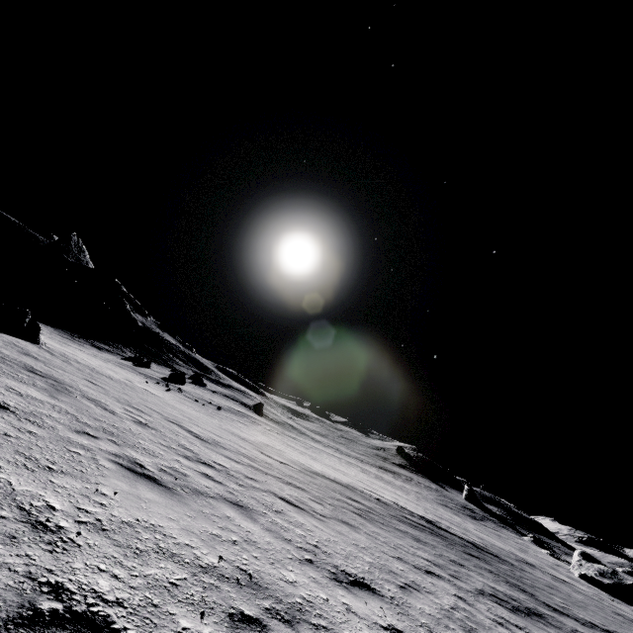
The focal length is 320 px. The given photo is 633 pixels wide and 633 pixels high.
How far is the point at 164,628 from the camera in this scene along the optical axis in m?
2.03

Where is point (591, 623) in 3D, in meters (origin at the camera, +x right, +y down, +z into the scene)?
(9.57, 10.67, 10.99)

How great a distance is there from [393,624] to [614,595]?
40.8 metres

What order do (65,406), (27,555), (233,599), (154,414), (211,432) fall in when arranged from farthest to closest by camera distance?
(211,432) > (154,414) > (65,406) > (233,599) > (27,555)

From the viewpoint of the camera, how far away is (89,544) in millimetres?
2469

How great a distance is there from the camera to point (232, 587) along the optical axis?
9.43 ft

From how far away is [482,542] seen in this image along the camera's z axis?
19406 millimetres

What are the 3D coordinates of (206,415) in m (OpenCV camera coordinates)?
(-6.19, 5.58, 17.77)

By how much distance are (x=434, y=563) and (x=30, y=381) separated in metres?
11.0

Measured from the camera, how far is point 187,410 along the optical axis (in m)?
16.0

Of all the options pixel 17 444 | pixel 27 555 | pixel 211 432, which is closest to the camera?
pixel 27 555

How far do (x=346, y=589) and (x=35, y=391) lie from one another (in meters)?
6.49

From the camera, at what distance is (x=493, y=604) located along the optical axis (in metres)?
7.36

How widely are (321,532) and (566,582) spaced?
78.7ft

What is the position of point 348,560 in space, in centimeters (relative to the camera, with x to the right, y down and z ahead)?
(55, 416, 540)

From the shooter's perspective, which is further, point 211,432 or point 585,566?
point 585,566

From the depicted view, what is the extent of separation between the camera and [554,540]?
60125mm

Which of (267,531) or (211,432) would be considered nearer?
(267,531)

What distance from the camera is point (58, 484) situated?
3.13m

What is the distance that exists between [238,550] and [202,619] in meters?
1.54

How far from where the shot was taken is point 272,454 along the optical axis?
14.9 m

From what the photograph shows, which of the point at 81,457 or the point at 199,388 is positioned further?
the point at 199,388

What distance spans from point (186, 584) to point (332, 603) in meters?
1.90
